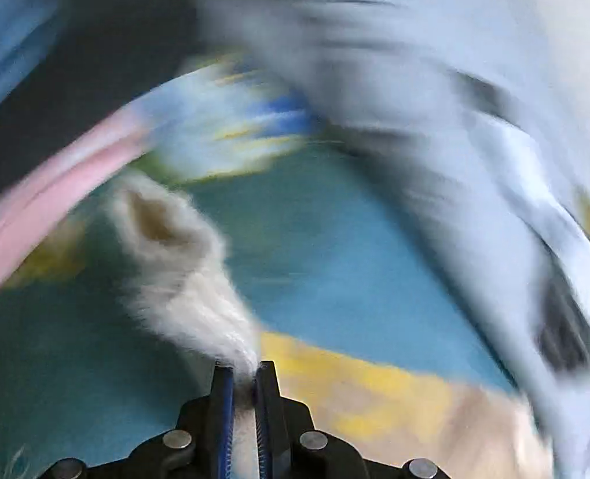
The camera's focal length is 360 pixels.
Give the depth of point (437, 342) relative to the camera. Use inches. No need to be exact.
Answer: 12 inches.
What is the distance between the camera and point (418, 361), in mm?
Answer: 287 millimetres.
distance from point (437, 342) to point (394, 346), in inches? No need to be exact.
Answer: 2 inches.
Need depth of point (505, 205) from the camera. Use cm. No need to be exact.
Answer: 34 centimetres.
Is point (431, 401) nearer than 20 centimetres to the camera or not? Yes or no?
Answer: No.
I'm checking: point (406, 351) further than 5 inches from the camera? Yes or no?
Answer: Yes.
